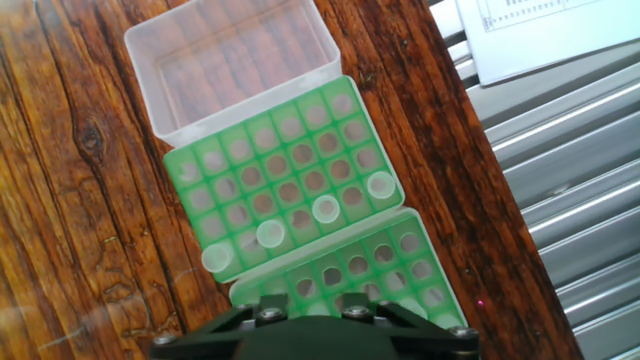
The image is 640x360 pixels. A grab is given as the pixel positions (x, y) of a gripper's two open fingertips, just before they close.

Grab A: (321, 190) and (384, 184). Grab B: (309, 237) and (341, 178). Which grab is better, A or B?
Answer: B

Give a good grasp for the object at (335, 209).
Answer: [[293, 211], [357, 205]]

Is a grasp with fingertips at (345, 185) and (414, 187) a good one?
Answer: Yes

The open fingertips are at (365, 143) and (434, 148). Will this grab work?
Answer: No

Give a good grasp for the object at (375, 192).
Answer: [[372, 214], [387, 154]]

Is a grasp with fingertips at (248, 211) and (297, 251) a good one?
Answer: Yes

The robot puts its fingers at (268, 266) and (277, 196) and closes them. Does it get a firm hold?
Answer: Yes

